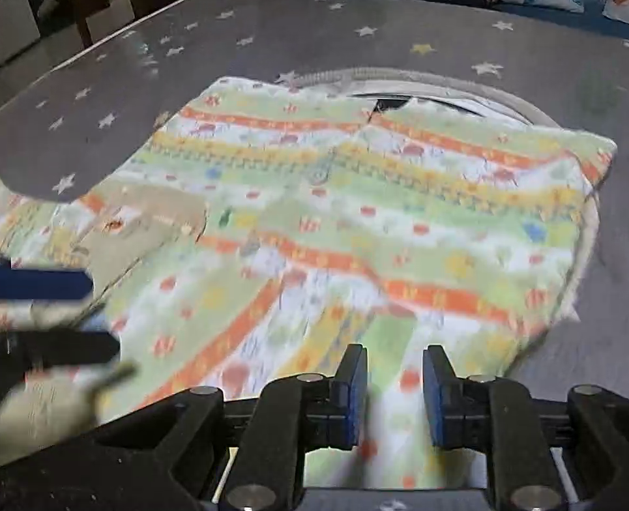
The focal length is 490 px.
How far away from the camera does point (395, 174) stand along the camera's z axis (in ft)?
0.98

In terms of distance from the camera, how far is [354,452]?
0.18 m

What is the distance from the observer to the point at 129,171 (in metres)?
0.35

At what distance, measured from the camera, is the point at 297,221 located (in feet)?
0.92

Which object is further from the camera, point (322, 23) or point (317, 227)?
point (322, 23)

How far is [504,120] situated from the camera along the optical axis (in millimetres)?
319

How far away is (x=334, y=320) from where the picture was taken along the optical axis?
8.51 inches

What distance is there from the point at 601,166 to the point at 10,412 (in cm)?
35.8

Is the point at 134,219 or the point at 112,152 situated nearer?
the point at 134,219

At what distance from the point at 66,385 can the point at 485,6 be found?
4.590 ft

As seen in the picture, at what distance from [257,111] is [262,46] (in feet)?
0.52

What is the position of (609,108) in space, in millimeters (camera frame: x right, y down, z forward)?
(223, -114, 309)

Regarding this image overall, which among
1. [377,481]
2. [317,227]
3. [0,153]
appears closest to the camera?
[377,481]

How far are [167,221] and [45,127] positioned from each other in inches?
12.03

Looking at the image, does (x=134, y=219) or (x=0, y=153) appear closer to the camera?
(x=134, y=219)

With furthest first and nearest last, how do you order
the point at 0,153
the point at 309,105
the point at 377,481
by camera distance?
the point at 0,153, the point at 309,105, the point at 377,481

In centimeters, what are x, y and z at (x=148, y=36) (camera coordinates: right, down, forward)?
(-25.0, -30.8, 62.3)

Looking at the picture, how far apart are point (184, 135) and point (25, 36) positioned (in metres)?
4.56

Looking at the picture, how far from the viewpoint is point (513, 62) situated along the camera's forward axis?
380mm

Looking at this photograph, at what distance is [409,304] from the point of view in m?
0.22

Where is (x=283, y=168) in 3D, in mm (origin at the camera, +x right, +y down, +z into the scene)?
(-22, -59, 326)

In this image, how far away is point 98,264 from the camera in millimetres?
266

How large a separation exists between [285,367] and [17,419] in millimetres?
141
